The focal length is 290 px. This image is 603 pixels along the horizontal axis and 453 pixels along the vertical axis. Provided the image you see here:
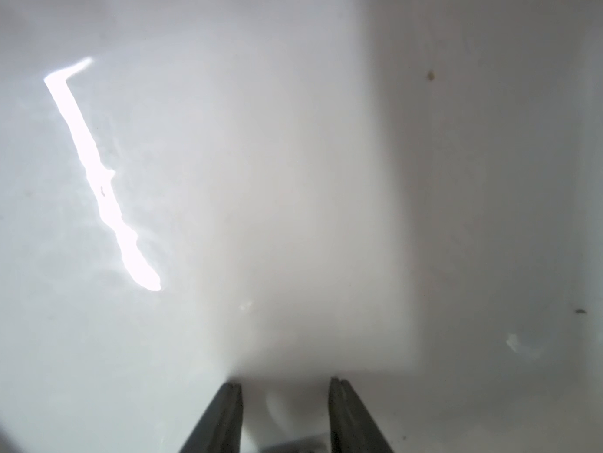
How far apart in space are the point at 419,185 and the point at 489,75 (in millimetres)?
30

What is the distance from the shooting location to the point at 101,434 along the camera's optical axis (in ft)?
0.31

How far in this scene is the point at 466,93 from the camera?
79 millimetres

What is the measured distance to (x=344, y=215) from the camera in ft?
0.28

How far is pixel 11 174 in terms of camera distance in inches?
2.72

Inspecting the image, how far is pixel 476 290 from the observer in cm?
9.5

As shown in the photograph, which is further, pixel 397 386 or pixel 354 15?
pixel 397 386

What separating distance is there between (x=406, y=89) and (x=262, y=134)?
0.04m

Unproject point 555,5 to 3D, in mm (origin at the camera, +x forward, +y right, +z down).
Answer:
(76, 63, -51)

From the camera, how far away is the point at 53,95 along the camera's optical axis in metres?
0.07

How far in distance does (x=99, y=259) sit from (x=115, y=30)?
53 millimetres

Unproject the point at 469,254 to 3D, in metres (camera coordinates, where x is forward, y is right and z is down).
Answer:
(0.091, 0.050, 0.008)

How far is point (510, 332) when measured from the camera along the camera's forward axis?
101mm

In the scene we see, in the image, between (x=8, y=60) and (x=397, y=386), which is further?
(x=397, y=386)

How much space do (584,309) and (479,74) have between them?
82 millimetres

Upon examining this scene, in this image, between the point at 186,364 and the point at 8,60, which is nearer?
the point at 8,60

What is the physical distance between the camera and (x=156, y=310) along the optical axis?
8.5 cm

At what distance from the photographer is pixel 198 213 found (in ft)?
0.26

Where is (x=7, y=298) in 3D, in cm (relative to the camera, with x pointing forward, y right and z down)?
(7.7, -8.2, 1.9)
